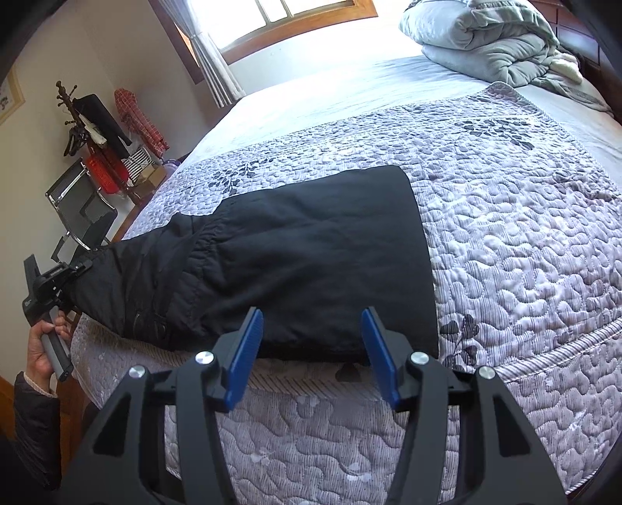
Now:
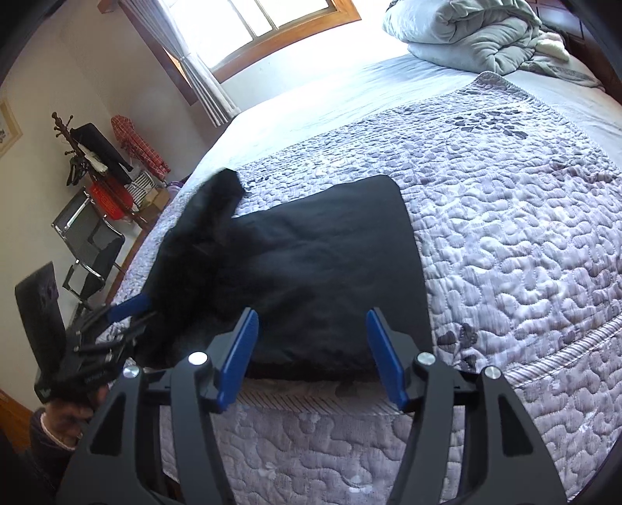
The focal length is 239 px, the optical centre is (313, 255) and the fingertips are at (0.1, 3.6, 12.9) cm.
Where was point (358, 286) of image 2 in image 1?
[370, 268]
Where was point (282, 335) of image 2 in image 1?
[289, 311]
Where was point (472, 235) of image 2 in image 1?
[477, 232]
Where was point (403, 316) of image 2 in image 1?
[411, 302]
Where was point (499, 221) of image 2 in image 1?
[503, 222]
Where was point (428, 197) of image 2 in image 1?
[436, 192]
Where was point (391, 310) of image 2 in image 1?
[400, 295]
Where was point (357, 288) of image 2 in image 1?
[369, 270]
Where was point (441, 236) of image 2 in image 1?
[447, 230]
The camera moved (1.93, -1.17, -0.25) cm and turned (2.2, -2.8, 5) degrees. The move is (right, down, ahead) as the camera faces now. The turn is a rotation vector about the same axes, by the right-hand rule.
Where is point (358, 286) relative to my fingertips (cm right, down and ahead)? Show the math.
In image 1: (370, 268)
Lens distortion: small
Corrected for the turn = (370, 268) rotated by (-2.2, 2.8, -5) degrees = (384, 272)
Disparity in x = 384 - 358 = 26 px
Pixels from centre = 384 - 313 = 71 px
Depth = (focal length · move right - pixels from centre · move ahead) / disparity = (239 · 1.93 - 71 · (-0.25)) / 26 = (461.27 - (-17.75)) / 26 = 479.02 / 26 = 18.4 cm
Right of the camera = (x - centre x) · depth / focal length = (358 - 313) · 18.4 / 239 = 3.5 cm
Down from the camera = (y - centre y) · depth / focal length = (286 - 255) · 18.4 / 239 = 2.4 cm
Offset = (right, down, depth) - fingertips = (3.5, 2.4, 18.4) - (0.1, 3.6, 12.9) = (3.4, -1.2, 5.5) cm
Is that point where the fingertips would close? no
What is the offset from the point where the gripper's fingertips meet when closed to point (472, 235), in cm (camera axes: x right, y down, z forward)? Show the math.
In image 1: (477, 232)
Lens distortion: too large to triangulate
Depth by eye ≈ 21.0 cm
Right of the camera ≈ 16.7 cm
Down from the camera ≈ -2.1 cm
Offset = (right, down, depth) - fingertips = (16.7, -2.1, 21.0) - (0.1, 3.6, 12.9) = (16.6, -5.7, 8.1) cm
Is that point where the fingertips would close? no
